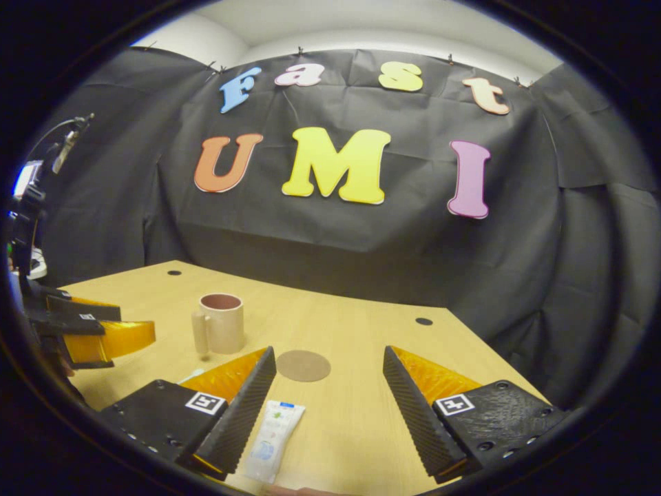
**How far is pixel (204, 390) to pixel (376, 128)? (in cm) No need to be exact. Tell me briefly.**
Best guess: 90 cm.

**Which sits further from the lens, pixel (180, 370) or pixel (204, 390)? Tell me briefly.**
Pixel (180, 370) is farther.

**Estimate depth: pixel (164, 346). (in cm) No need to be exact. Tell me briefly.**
I'd say 28 cm.

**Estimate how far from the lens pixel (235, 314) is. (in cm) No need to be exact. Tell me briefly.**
The camera is 33 cm from pixel (235, 314).

